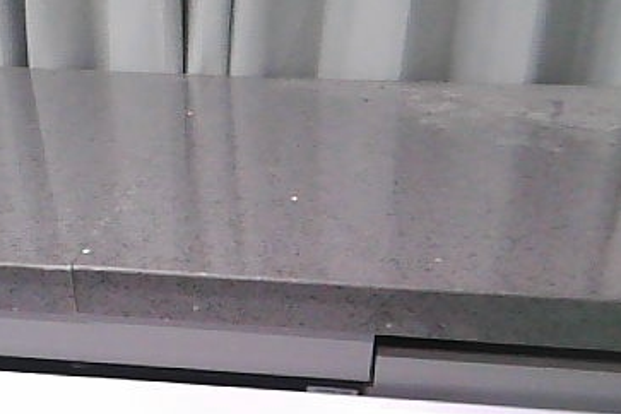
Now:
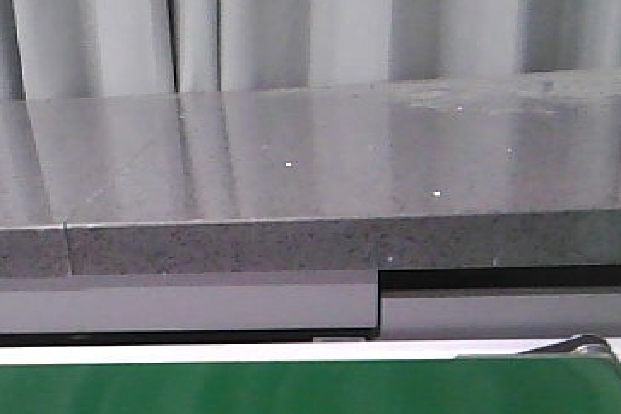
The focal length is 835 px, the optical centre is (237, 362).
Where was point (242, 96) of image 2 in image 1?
[251, 88]
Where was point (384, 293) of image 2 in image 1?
[379, 351]
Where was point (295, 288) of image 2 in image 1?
[293, 340]
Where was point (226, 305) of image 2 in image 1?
[225, 349]
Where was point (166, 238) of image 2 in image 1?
[172, 287]
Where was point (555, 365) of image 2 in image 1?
out of view
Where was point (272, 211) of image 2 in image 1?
[277, 266]
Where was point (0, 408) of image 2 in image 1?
out of view
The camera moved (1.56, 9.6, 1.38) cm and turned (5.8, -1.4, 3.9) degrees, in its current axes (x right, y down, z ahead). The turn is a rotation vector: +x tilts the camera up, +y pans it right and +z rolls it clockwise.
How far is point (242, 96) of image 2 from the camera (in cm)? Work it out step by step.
Match in image 1: (251, 88)
Lens distortion: small
Without the rotation = (251, 88) rotated by (-5.8, 1.4, -3.9) degrees = (255, 178)
Parallax in y = 178 - 96 = 82 px
Pixels from centre = 178 - 362 = -184 px
Depth = (focal length * move down - pixels from centre * move ahead) / parallax = (835 * 9.6 - (-184) * 1.38) / 82 = (8016 - (-253.92)) / 82 = 8269.92 / 82 = 100.9 cm
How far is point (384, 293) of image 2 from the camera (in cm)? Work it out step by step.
Match in image 1: (379, 351)
Lens distortion: small
Without the rotation = (379, 351) rotated by (-5.8, 1.4, -3.9) degrees = (402, 425)
Parallax in y = 425 - 293 = 132 px
Pixels from centre = 425 - 362 = 63 px
Depth = (focal length * move down - pixels from centre * move ahead) / parallax = (835 * 9.6 - 63 * 1.38) / 132 = (8016 - 86.94) / 132 = 7929.06 / 132 = 60.1 cm
